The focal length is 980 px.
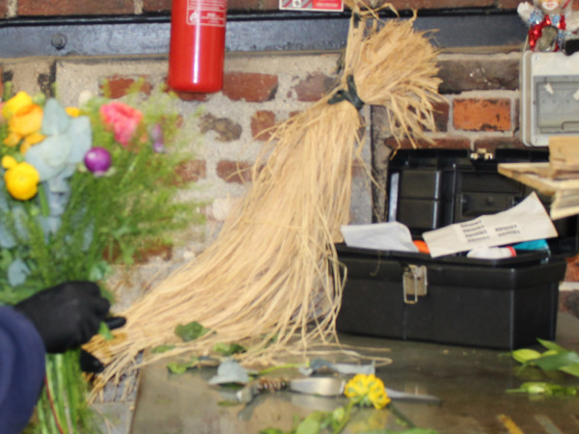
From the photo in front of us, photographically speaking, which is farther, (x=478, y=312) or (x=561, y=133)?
(x=561, y=133)

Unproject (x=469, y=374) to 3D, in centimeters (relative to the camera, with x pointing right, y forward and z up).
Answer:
(32, 184, -29)

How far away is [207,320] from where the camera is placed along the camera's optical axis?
2056mm

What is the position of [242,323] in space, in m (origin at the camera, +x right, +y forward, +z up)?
(-0.10, 2.05, -0.22)

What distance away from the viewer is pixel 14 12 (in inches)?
91.5

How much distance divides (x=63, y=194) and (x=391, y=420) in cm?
62

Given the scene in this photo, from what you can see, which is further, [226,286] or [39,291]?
[226,286]

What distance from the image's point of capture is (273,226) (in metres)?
2.14

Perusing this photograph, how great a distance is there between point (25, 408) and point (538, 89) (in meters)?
1.66

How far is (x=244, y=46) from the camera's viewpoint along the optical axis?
2.40m

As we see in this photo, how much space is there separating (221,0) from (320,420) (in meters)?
1.09

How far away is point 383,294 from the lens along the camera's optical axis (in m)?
2.08

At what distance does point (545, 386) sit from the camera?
1.75 metres

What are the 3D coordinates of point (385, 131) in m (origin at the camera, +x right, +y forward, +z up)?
(0.23, 2.45, 0.21)

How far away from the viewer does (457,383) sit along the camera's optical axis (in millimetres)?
1787

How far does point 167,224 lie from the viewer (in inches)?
58.2

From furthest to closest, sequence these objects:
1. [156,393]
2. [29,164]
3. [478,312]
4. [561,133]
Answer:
[561,133] > [478,312] > [156,393] > [29,164]

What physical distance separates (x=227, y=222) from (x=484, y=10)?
31.7 inches

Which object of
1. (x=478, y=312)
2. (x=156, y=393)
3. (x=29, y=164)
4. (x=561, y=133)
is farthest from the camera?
(x=561, y=133)

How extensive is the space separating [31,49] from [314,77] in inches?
27.2

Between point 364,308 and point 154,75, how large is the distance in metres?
0.77

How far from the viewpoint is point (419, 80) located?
7.28ft

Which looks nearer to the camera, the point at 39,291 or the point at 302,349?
the point at 39,291
